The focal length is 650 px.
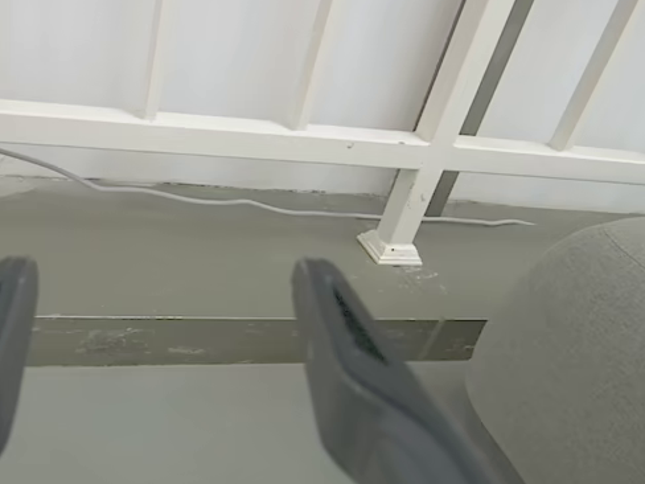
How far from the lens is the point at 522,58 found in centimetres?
112.4

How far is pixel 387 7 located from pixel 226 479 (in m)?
0.74

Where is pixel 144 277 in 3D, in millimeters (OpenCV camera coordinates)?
(-216, 43, 776)

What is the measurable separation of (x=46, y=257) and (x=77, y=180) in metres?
0.20

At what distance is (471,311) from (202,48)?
53.1cm

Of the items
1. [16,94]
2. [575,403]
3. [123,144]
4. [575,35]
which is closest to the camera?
[575,403]

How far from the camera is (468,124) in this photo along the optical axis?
1.15 m

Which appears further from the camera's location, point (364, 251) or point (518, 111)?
point (518, 111)

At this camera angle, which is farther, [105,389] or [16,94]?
[16,94]

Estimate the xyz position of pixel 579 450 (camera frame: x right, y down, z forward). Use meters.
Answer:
(0.205, 0.172, 0.598)

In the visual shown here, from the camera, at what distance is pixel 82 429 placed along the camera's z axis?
64.3 centimetres

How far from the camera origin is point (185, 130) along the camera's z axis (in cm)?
74.3

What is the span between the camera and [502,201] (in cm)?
128.0

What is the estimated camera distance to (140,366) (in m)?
0.74

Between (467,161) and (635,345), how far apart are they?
0.42 m

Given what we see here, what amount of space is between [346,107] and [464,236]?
0.28 m

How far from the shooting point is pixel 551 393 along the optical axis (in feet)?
2.07

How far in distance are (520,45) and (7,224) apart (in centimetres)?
82.5

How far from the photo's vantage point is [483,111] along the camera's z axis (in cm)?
114.7

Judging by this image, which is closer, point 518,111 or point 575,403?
point 575,403

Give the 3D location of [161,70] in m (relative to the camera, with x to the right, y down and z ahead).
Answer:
(-0.176, -0.194, 0.706)

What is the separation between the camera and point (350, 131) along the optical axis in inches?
34.10

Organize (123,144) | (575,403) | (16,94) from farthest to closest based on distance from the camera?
(16,94), (123,144), (575,403)
